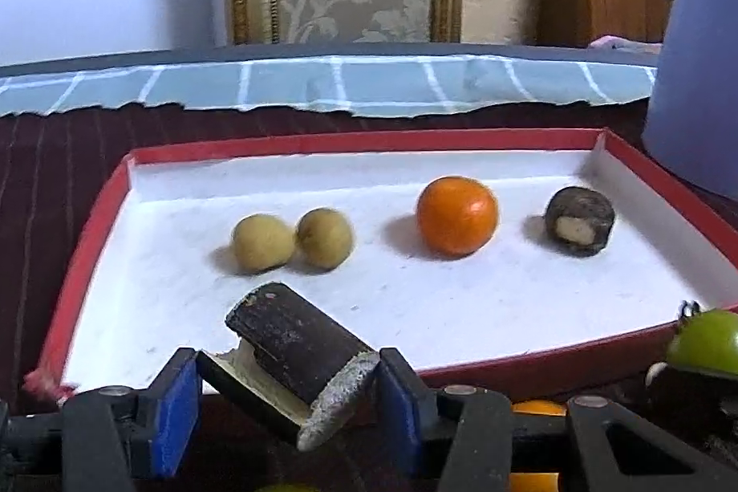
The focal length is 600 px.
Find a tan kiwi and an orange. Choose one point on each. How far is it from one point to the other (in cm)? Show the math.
Tan kiwi: pixel (326, 239), depth ≈ 28.6 cm
Orange: pixel (455, 207), depth ≈ 29.0 cm
Offset across the image ≈ 6.6 cm
Depth offset = 29.0 − 28.6 = 0.4 cm
Straight-line distance = √(offset across the image² + depth offset²) = √(6.6² + 0.4²) = 6.6 cm
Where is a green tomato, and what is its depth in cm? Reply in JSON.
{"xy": [718, 341], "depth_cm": 14.2}
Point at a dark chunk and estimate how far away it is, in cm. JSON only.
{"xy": [580, 214], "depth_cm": 28.9}
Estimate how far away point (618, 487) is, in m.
0.063
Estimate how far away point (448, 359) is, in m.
0.238
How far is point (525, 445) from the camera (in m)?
0.089
